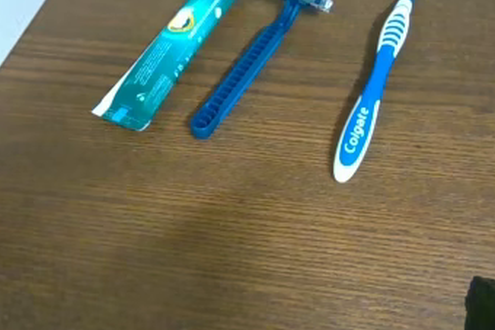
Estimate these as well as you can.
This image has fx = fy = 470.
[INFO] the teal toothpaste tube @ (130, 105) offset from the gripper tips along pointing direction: 15.8 cm
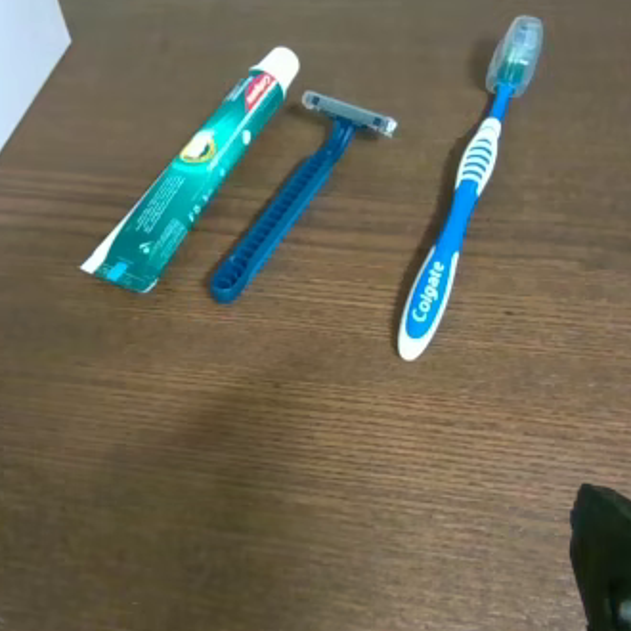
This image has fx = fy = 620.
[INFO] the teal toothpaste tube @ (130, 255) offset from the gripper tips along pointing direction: 16.0 cm
